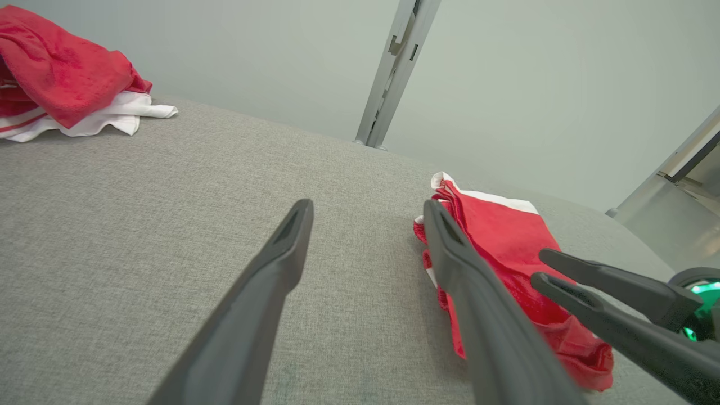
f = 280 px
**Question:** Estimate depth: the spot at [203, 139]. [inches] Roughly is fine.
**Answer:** 12 in

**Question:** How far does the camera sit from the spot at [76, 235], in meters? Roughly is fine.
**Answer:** 0.18 m

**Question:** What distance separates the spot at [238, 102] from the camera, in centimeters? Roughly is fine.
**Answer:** 65 cm

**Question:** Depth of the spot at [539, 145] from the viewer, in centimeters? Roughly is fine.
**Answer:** 78 cm

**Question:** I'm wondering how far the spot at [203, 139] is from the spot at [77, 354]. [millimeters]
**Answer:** 226 mm

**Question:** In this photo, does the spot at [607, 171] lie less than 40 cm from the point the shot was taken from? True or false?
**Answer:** false

